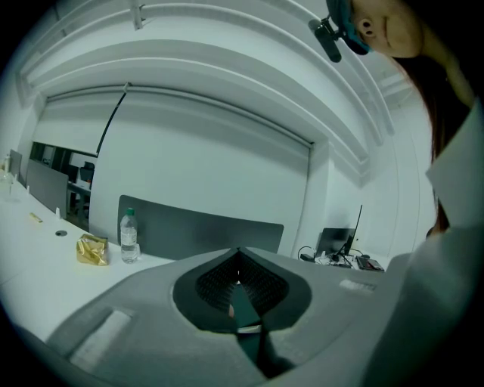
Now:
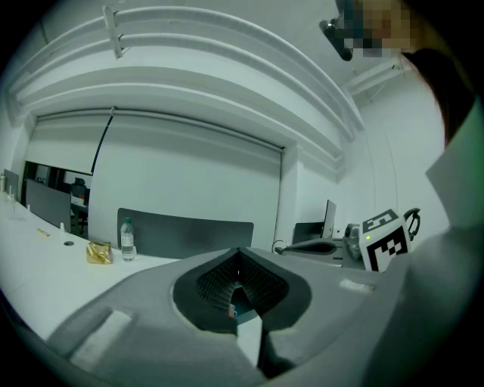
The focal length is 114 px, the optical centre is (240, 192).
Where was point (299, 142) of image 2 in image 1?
[330, 139]
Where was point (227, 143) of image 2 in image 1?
[253, 131]
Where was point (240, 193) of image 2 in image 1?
[264, 188]
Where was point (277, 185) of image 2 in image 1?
[303, 184]
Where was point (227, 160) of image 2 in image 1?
[252, 149]
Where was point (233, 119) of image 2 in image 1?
[263, 104]
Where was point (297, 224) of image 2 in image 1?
[324, 229]
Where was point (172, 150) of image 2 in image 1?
[190, 132]
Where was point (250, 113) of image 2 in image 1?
[283, 98]
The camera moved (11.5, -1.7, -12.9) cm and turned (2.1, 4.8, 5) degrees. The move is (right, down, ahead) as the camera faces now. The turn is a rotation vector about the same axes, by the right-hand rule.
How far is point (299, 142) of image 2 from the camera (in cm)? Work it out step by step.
In image 1: (330, 139)
Lens distortion: too large to triangulate
Estimated depth ~ 108.4 cm
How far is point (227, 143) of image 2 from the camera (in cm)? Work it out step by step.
In image 1: (253, 131)
Lens distortion: too large to triangulate
Estimated depth ~ 99.3 cm
